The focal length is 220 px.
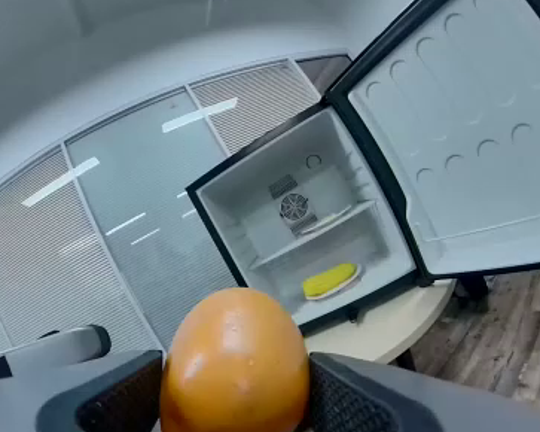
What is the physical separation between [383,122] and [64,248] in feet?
6.089

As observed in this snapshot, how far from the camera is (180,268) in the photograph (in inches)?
55.48

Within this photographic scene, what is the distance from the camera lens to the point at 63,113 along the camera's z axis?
136.4 cm

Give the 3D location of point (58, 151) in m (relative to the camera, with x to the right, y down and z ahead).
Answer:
(-1.618, -0.574, 1.300)

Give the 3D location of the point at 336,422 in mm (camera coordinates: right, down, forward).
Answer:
(26, 68, 58)

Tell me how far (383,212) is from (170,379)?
21.59 inches

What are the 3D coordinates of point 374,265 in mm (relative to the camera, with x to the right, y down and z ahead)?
(288, 130, 593)

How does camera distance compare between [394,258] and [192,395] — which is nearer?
[192,395]

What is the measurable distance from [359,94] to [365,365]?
46.7 cm

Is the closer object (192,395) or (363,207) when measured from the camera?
(192,395)

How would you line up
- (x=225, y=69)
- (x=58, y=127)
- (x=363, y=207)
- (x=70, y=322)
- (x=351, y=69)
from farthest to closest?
(x=225, y=69)
(x=58, y=127)
(x=70, y=322)
(x=363, y=207)
(x=351, y=69)

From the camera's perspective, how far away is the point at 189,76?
1.775 meters

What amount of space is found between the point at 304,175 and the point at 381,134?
315 millimetres

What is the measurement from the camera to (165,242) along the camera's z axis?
141.7 cm

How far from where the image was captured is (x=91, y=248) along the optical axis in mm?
1246

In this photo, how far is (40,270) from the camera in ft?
3.552

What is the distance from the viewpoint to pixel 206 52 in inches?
74.51

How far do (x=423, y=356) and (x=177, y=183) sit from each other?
1.885 metres

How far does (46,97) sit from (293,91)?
7.475 feet

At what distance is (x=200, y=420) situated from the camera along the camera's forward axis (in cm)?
5.5

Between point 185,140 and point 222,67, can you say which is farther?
point 222,67

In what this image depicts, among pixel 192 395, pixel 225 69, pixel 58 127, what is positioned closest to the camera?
pixel 192 395

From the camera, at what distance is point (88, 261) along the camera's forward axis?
3.999 ft
